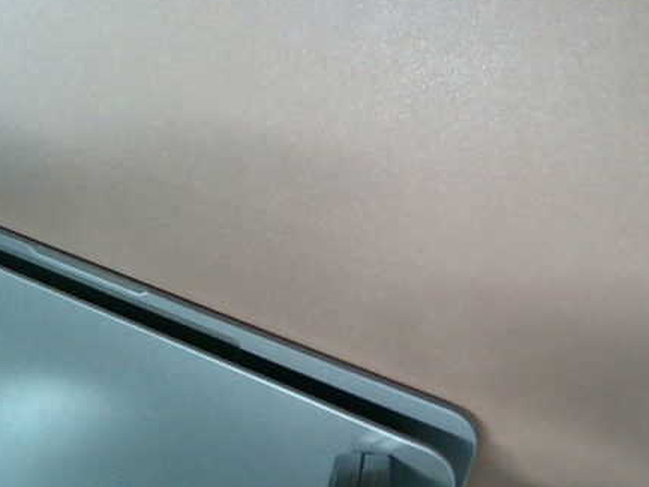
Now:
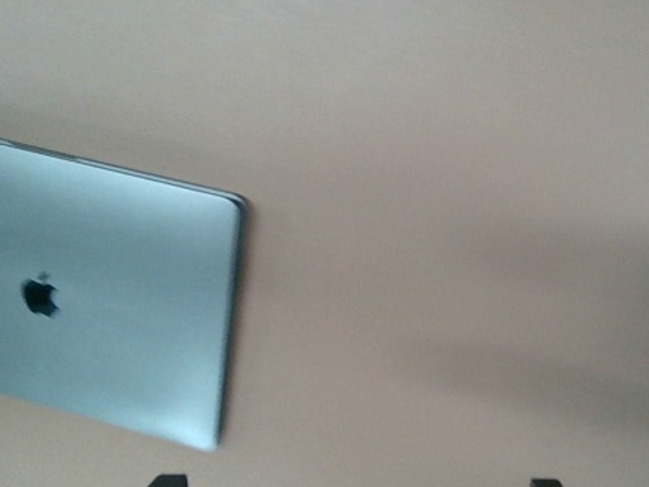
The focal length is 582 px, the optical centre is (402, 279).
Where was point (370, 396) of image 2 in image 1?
out of view
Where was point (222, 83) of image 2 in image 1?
[471, 164]
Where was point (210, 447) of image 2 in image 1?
out of view
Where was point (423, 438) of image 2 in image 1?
out of view
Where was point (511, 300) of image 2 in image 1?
out of view
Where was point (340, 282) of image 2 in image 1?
out of view
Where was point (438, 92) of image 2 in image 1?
out of view
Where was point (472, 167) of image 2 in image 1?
out of view
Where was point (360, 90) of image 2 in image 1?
out of view
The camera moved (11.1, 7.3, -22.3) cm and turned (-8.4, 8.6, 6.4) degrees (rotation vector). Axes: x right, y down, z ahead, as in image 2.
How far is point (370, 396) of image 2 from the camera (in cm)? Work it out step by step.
In image 1: out of view, so can't triangulate
Estimated depth ~ 44.3 cm
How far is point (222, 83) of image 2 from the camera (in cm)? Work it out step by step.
In image 1: (471, 164)
Lens distortion: small
Without the rotation = (471, 164) rotated by (8.4, -8.6, -6.4) degrees = (366, 70)
Shift in x = 366 - 222 = 144 px
Pixels from centre = 366 - 402 = -36 px
Depth = (focal length * move right - pixels from centre * move ahead) / shift = (582 * 11.1 - (-36) * (-22.3)) / 144 = (6460.2 - 802.8) / 144 = 5657.4 / 144 = 39.3 cm
